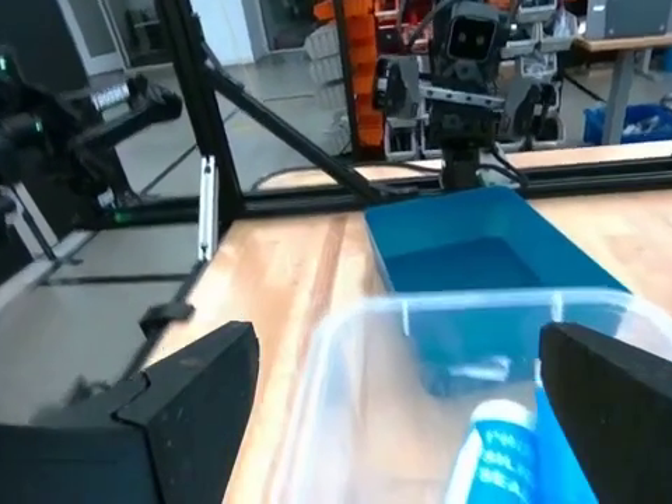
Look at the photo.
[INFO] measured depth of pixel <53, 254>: 266.5 cm
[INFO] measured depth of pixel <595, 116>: 258.3 cm
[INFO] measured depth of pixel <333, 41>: 248.6 cm
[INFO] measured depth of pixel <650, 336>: 22.9 cm
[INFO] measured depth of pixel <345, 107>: 256.9 cm
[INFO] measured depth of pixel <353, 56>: 243.6 cm
